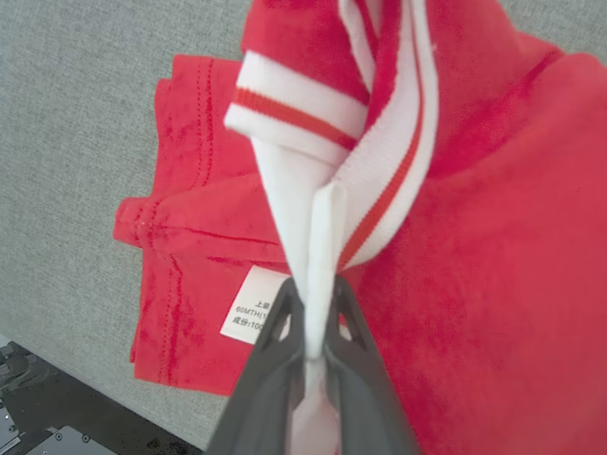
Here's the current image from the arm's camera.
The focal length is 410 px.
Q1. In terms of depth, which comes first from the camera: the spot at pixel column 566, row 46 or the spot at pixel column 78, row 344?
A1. The spot at pixel column 566, row 46.

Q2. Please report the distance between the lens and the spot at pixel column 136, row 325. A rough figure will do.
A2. 21 cm.

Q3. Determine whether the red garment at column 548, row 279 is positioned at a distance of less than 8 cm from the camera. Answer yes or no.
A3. No.

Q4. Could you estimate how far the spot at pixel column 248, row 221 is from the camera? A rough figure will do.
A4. 17 cm.

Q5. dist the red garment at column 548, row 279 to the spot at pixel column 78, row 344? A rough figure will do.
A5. 23 cm.

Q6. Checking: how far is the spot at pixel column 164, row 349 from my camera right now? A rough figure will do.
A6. 20 cm.

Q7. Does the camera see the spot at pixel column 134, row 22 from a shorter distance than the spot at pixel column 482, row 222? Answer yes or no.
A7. No.

